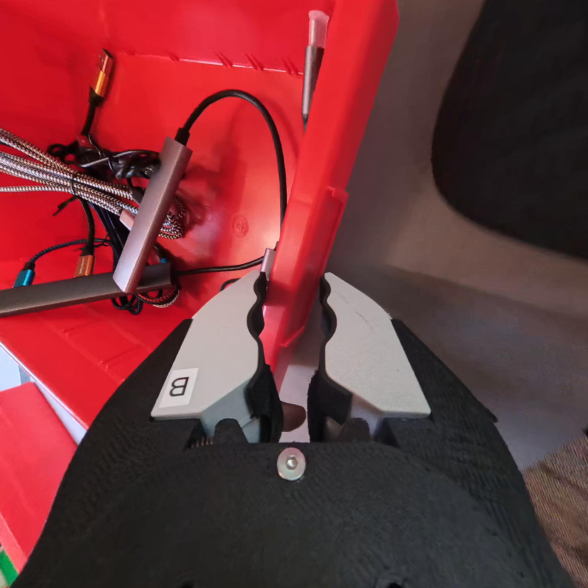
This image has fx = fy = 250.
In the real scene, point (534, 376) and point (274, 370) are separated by 5.1 in, point to point.
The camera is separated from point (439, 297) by 5.2 in.
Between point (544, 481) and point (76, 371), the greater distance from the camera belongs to point (544, 481).
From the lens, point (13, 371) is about 20.2 in away.
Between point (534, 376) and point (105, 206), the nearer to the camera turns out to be point (534, 376).
